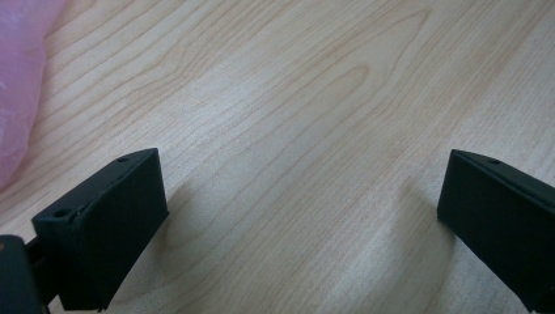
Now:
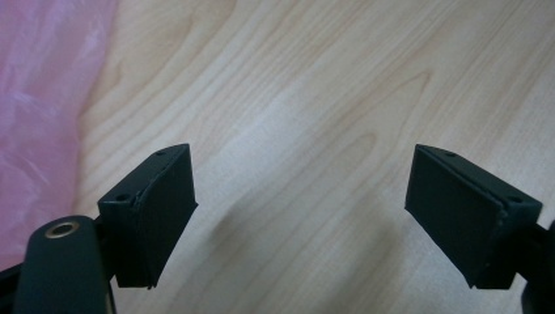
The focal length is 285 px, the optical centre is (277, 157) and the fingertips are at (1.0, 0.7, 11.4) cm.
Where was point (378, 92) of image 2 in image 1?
[374, 27]
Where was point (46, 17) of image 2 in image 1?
out of view
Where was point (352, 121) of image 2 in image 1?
[345, 52]
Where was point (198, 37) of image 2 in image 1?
out of view
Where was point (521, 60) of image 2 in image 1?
[523, 4]
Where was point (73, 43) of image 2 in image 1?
out of view
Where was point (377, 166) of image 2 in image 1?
[369, 97]
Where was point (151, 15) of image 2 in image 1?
out of view
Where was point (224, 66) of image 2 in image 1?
out of view
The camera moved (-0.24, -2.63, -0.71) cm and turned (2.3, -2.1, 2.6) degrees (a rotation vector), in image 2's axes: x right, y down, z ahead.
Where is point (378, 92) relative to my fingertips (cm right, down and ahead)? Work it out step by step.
Match in image 1: (374, 27)
Lens distortion: small
Without the rotation = (374, 27) rotated by (-2.3, 2.1, -2.6) degrees = (378, 35)
Disparity in y = 35 - 92 = -57 px
Pixels from centre = 35 - 157 = -122 px
Depth = (focal length * move down - pixels from centre * move ahead) / disparity = (285 * (-2.63) - (-122) * (-0.71)) / (-57) = (-749.55 - 86.62) / (-57) = -836.17 / (-57) = 14.7 cm
Right of the camera = (x - centre x) * depth / focal length = (378 - 277) * 14.7 / 285 = 5.2 cm
Down from the camera = (y - centre y) * depth / focal length = (92 - 157) * 14.7 / 285 = -3.4 cm
From the fingertips = (right, down, depth) - fingertips = (5.2, -3.4, 14.7) - (1.0, 0.7, 11.4) = (4.2, -4.1, 3.3) cm
Between the fingers? no
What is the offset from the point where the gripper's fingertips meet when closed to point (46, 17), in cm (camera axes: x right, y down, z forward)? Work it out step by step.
Match in image 1: out of view, so can't triangulate
Estimated depth ~ 18.2 cm
Right of the camera ~ -14.9 cm
Down from the camera ~ -9.0 cm
From the fingertips = (right, down, depth) - fingertips = (-14.9, -9.0, 18.2) - (1.0, 0.7, 11.4) = (-15.9, -9.7, 6.8) cm
Between the fingers? no
